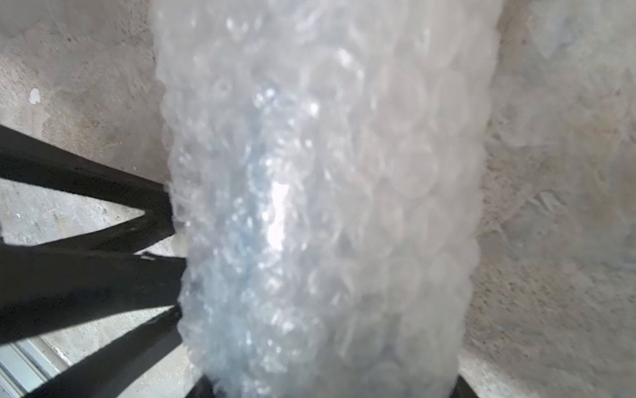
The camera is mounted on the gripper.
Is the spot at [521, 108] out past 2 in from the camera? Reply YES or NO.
YES
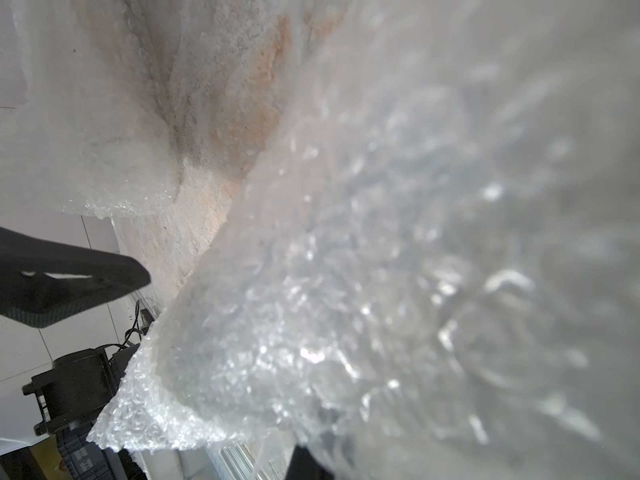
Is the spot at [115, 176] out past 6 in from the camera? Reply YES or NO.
YES
